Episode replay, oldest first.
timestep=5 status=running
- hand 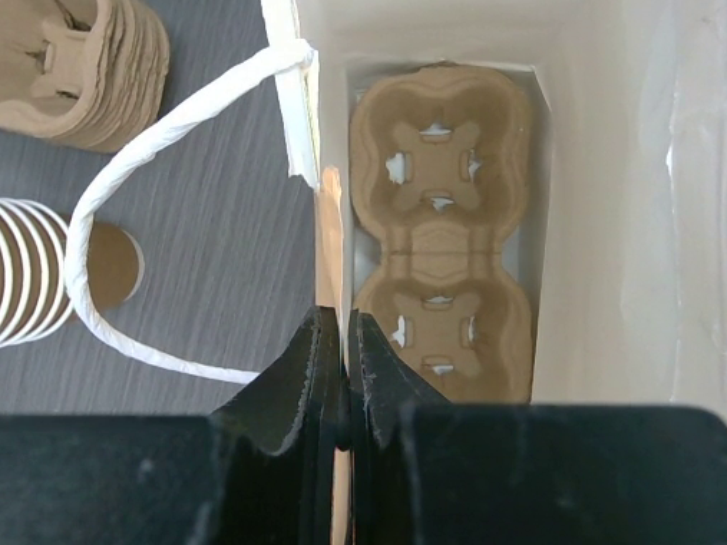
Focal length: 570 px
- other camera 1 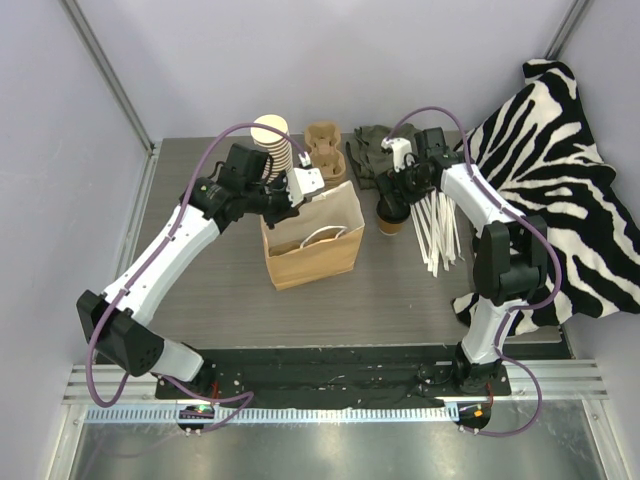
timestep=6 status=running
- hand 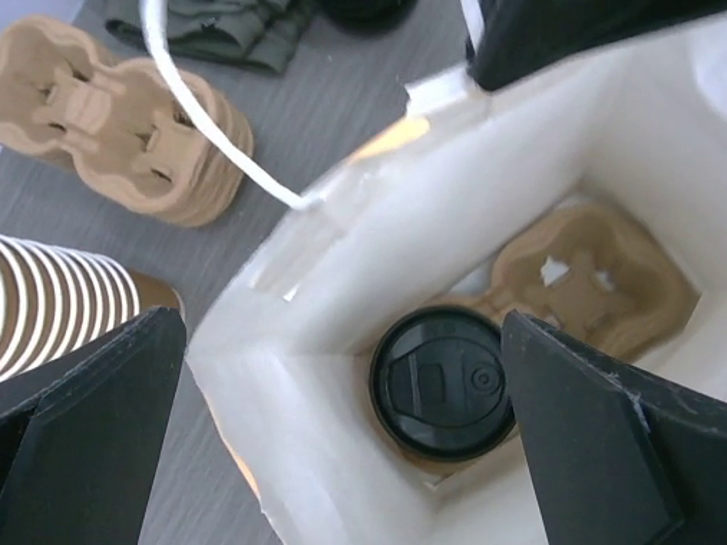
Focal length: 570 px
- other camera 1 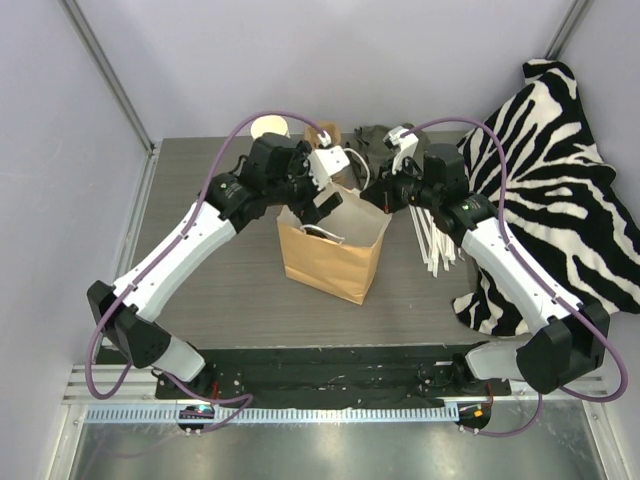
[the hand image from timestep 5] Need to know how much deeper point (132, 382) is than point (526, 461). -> 15.7 inches
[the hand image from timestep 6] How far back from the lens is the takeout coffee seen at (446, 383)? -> 12.3 inches
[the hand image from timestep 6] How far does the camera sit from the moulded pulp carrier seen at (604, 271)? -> 14.9 inches
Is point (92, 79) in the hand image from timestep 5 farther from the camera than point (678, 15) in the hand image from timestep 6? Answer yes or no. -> yes
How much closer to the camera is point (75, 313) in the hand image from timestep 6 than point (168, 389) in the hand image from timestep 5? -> 3.6 inches
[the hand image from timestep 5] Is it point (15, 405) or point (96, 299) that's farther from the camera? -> point (15, 405)
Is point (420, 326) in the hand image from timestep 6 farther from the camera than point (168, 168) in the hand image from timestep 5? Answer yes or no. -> no
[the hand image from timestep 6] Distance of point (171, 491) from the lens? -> 18.6 inches
